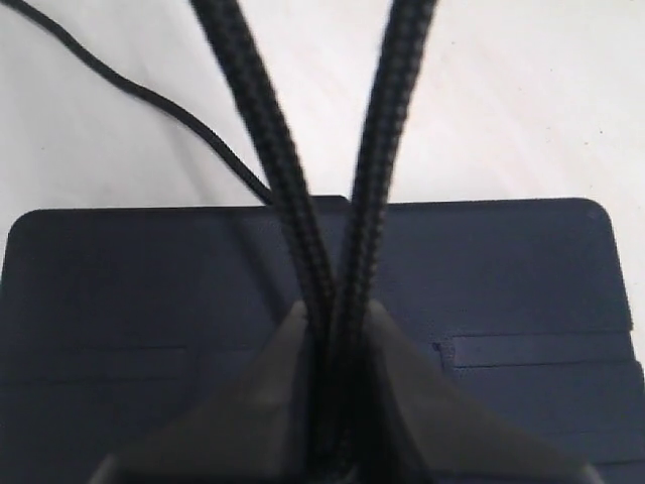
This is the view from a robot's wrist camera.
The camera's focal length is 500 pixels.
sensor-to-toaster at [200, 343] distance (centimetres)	not in the image
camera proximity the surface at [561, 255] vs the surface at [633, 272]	surface at [561, 255]
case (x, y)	[131, 282]
